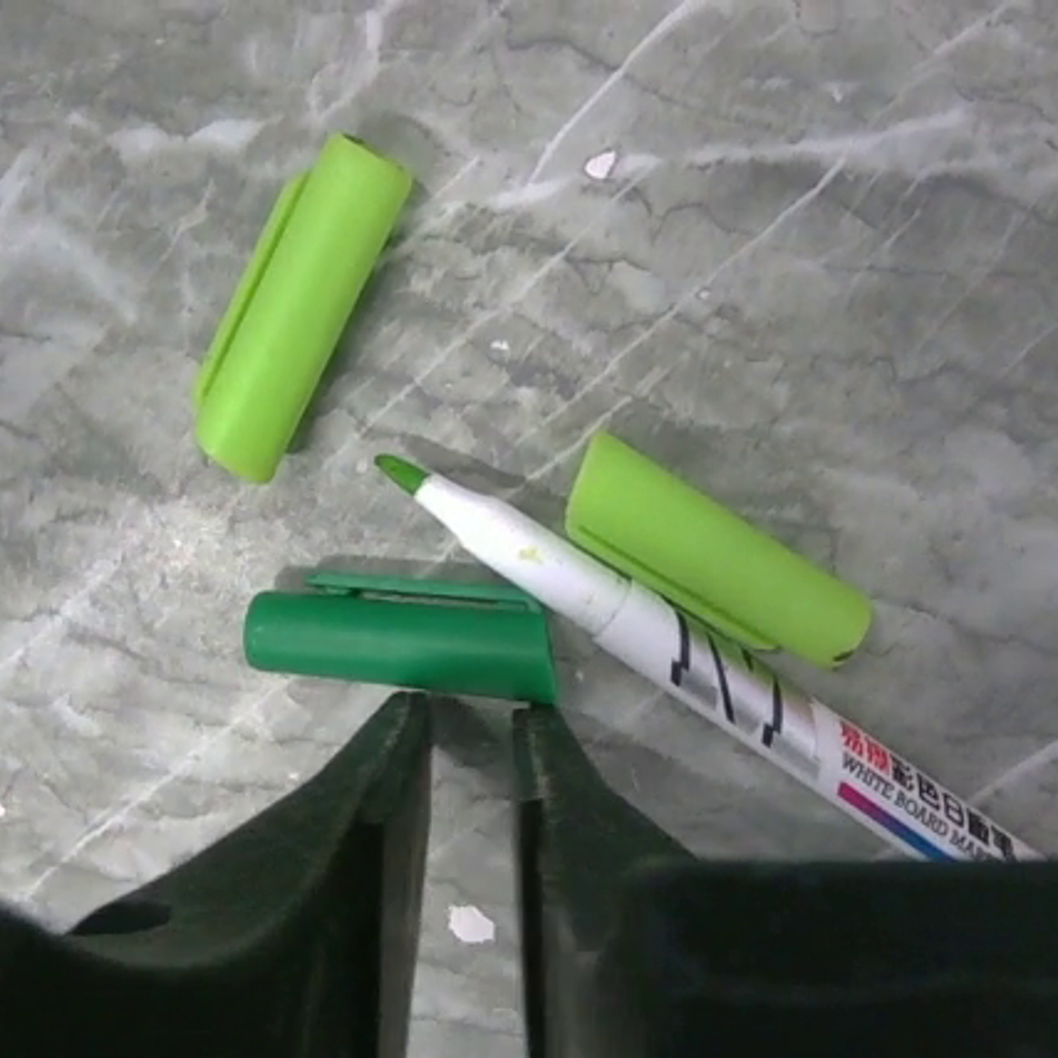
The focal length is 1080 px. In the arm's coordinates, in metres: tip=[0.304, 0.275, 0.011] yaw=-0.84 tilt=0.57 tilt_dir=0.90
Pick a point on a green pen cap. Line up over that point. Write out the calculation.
Green pen cap: pixel (343, 199)
Going straight down, the gripper lands at: (475, 711)
Offset right in the picture ≈ -0.012 m
Offset up in the picture ≈ 0.069 m
Picture right, in the arm's axes = (cos(yaw), sin(yaw)) = (cos(-0.84), sin(-0.84)) = (0.667, -0.745)
Picture up, in the arm's axes = (-sin(yaw), cos(yaw)) = (0.745, 0.667)
Move = offset right · picture right + offset up · picture up = -0.012 · (0.667, -0.745) + 0.069 · (0.745, 0.667) = (0.043, 0.055) m
Goal = tip + move = (0.304, 0.275) + (0.043, 0.055) = (0.347, 0.330) m
Distance to move = √(0.043² + 0.055²) = 0.070 m
Lined up already (within 0.02 m)? 0.070 ≥ 0.02, so no
